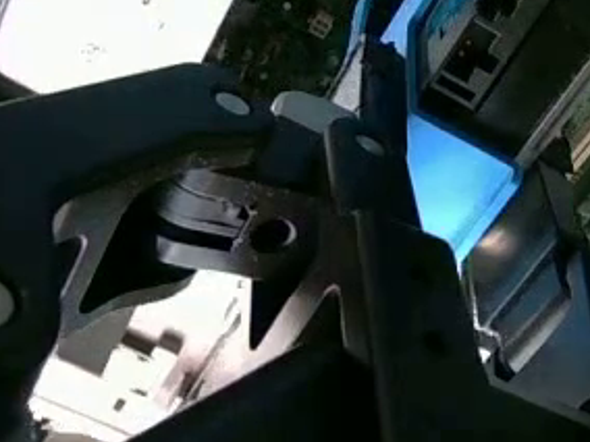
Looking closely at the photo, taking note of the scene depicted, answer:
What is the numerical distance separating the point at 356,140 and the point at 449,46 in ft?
0.126

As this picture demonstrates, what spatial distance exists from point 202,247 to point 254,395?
0.115 ft

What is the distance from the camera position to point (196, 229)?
0.108 m

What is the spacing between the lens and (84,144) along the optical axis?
0.299 ft

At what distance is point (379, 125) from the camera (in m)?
0.122

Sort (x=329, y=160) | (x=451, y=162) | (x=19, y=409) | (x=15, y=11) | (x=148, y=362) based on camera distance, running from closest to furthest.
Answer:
(x=19, y=409), (x=329, y=160), (x=451, y=162), (x=15, y=11), (x=148, y=362)

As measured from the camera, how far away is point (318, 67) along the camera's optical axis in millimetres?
474

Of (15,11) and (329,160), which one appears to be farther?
(15,11)

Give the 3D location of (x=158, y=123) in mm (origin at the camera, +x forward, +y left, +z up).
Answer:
(99, 16, 11)

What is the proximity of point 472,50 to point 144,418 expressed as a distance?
0.597 metres

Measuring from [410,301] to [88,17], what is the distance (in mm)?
277

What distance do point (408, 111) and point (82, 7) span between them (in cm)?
22.3

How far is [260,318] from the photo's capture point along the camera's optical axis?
0.109 m

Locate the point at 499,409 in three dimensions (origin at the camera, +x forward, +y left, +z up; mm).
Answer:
(79, -20, -19)

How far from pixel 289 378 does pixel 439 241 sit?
27 millimetres

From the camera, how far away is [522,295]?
5.04 inches

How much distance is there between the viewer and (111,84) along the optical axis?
101 mm

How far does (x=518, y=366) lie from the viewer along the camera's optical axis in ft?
0.400

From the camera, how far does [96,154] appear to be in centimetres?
9.1

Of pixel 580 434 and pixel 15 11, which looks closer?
pixel 580 434

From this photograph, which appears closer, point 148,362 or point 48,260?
point 48,260

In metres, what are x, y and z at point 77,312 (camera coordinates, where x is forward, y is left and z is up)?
(0.099, 0.024, -0.010)

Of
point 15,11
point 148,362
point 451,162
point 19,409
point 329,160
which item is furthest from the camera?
point 148,362
